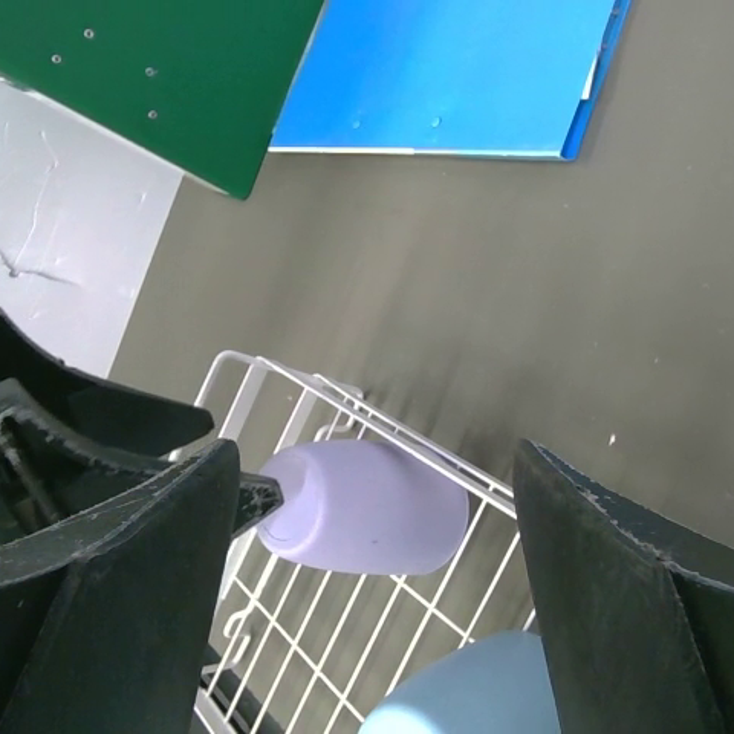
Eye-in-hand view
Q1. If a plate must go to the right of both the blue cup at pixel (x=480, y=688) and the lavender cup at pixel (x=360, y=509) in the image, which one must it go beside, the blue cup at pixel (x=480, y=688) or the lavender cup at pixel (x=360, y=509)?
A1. the blue cup

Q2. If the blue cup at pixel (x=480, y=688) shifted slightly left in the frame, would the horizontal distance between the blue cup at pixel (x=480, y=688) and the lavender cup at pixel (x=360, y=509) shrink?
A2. yes

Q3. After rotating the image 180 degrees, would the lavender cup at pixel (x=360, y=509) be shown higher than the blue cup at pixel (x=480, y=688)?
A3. no

